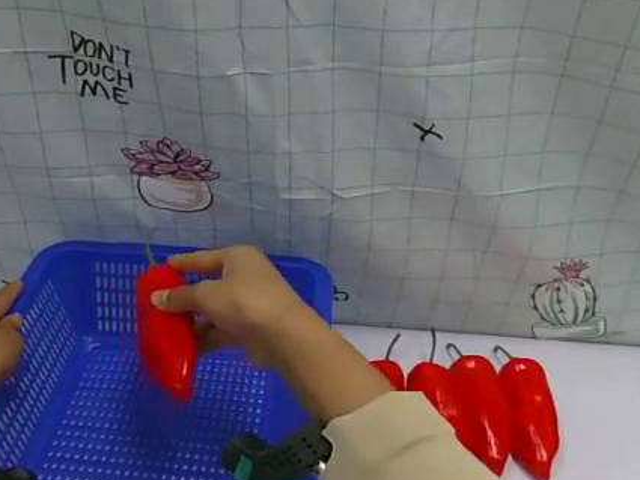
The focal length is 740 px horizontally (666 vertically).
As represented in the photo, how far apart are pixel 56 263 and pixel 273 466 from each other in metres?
0.322

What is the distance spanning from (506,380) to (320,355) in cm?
28.6

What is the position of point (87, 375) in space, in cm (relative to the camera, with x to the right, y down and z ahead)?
(-20.9, 13.6, 64.1)

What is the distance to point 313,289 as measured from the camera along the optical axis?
634 millimetres

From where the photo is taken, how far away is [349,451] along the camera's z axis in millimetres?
385

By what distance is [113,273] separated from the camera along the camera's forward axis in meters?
0.674

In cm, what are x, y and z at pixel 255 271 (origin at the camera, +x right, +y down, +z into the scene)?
(-4.2, 2.3, 47.8)

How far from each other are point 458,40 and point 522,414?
1.104 ft

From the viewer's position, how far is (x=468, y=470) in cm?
36.2

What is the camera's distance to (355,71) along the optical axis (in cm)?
54.8

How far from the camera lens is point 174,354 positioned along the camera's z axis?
1.592 feet

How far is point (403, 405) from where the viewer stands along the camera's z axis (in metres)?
0.386

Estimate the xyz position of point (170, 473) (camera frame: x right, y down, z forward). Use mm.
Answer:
(-118, 207, 570)

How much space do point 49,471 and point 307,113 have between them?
367 millimetres

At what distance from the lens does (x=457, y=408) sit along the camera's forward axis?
625 millimetres

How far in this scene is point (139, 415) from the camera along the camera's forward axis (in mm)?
610

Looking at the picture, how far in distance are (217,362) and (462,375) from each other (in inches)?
8.48

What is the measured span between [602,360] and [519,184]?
239mm
